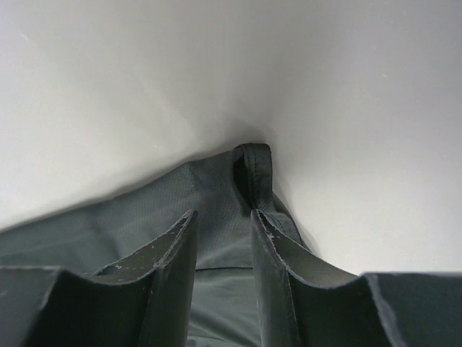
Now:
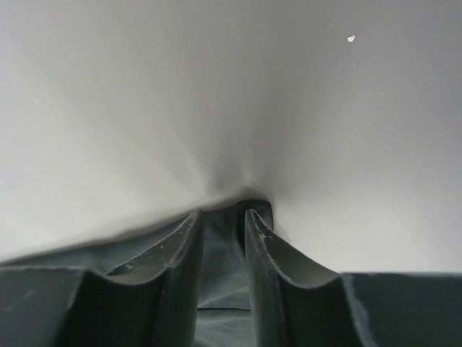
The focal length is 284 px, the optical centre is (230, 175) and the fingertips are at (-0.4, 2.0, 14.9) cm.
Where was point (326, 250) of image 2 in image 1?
[329, 206]
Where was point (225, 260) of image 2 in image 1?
[221, 207]
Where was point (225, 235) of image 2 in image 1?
[222, 183]
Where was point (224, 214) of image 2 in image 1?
[220, 160]
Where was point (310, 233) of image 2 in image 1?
[313, 185]
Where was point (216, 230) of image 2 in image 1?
[213, 178]
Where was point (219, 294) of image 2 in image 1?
[215, 248]
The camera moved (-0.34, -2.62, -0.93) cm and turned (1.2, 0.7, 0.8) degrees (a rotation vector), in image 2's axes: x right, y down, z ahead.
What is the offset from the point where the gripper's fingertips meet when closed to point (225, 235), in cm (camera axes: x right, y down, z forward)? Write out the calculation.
In image 1: (222, 183)
Lens distortion: small
Without the rotation = (222, 183) rotated by (-1.2, -0.7, -0.8) degrees = (219, 189)
Shift in y = 189 - 235 = -46 px
Pixels from centre = 189 - 175 = 14 px
Depth = (focal length * move down - pixels from centre * move ahead) / shift = (284 * (-2.62) - 14 * (-0.93)) / (-46) = (-744.08 - (-13.02)) / (-46) = -731.06 / (-46) = 15.9 cm
Right of the camera = (x - centre x) * depth / focal length = (225 - 230) * 15.9 / 284 = -0.3 cm
Down from the camera = (y - centre y) * depth / focal length = (235 - 175) * 15.9 / 284 = 3.4 cm
Offset = (right, down, depth) - fingertips = (-0.3, 3.4, 15.9) - (-0.4, 2.0, 14.9) = (0.1, 1.4, 1.0) cm
Would closing now pinch that exact spot? maybe
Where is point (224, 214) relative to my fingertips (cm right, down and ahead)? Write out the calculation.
In image 1: (220, 160)
Lens distortion: small
Without the rotation = (220, 160) rotated by (-1.2, -0.7, -0.8) degrees = (216, 166)
Shift in y = 166 - 214 = -48 px
Pixels from centre = 166 - 175 = -9 px
Depth = (focal length * move down - pixels from centre * move ahead) / shift = (284 * (-2.62) - (-9) * (-0.93)) / (-48) = (-744.08 - 8.37) / (-48) = -752.45 / (-48) = 15.7 cm
Right of the camera = (x - centre x) * depth / focal length = (224 - 230) * 15.7 / 284 = -0.3 cm
Down from the camera = (y - centre y) * depth / focal length = (214 - 175) * 15.7 / 284 = 2.2 cm
Offset = (right, down, depth) - fingertips = (-0.3, 2.2, 15.7) - (-0.4, 2.0, 14.9) = (0.1, 0.2, 0.8) cm
Would closing now pinch that exact spot? yes
